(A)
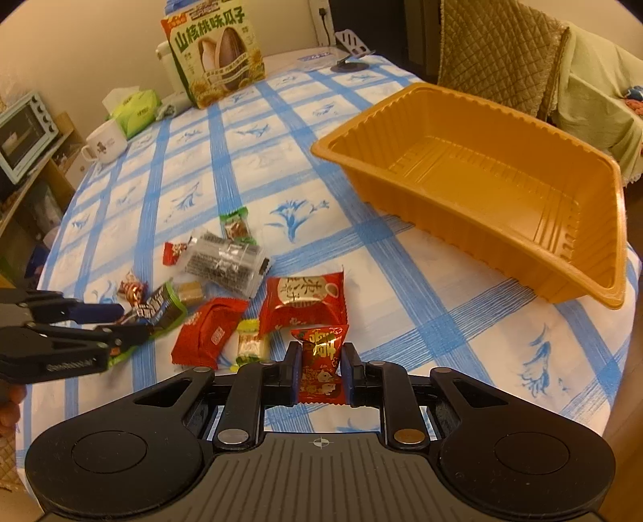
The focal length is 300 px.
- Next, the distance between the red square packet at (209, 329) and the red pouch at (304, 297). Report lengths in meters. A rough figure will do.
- Around 0.08m, point to point.
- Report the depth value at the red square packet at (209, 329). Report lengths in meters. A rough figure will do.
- Maybe 0.21m.
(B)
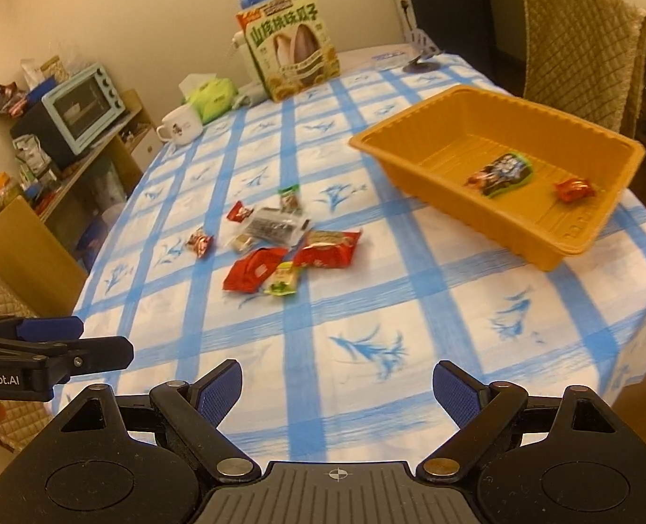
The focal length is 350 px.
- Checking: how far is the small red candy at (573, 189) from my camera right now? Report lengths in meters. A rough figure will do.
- Approximately 0.29m.
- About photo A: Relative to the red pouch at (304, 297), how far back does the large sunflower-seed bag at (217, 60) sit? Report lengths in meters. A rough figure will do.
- Around 0.29m deeper.
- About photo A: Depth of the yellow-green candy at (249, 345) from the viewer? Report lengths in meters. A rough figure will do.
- The camera is 0.21m from the yellow-green candy at (249, 345).
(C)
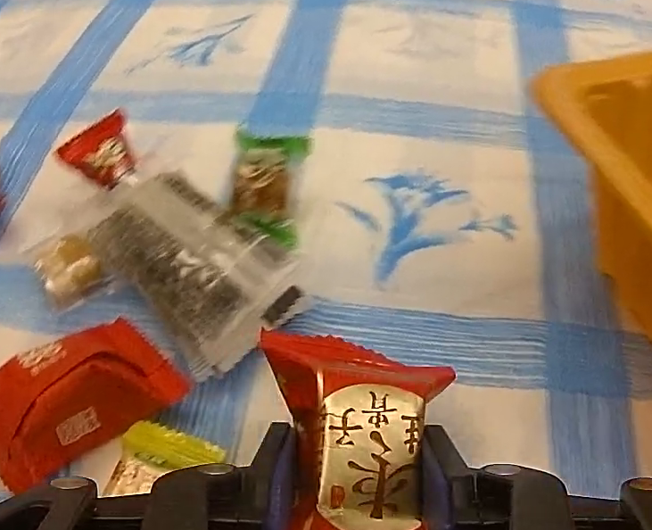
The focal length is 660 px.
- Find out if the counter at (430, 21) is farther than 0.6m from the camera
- nope
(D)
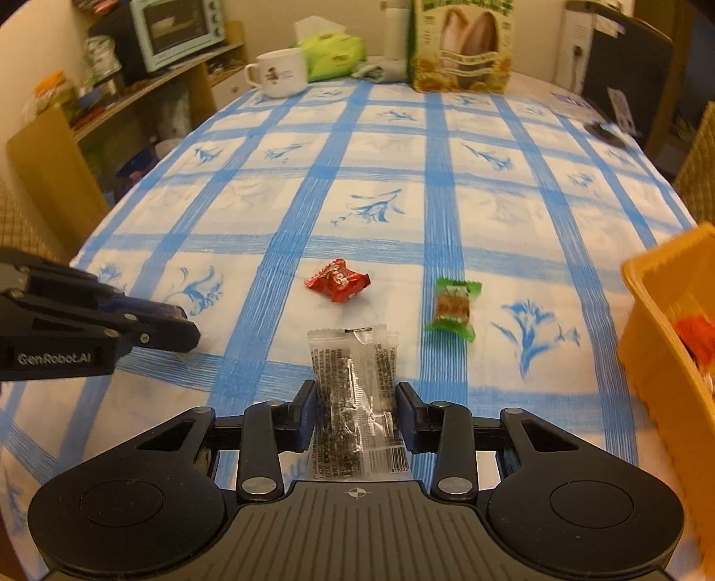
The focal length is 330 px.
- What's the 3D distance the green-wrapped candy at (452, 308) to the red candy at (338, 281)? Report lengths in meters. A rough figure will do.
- That's roughly 0.07m.
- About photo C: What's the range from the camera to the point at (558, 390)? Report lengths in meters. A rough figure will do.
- I'd say 0.20m.
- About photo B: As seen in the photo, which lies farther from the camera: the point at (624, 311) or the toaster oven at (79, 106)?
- It would be the toaster oven at (79, 106).
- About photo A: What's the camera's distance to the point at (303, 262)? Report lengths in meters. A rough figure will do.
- 0.26m.
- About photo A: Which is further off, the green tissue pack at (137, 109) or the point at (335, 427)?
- The green tissue pack at (137, 109), it's more distant.
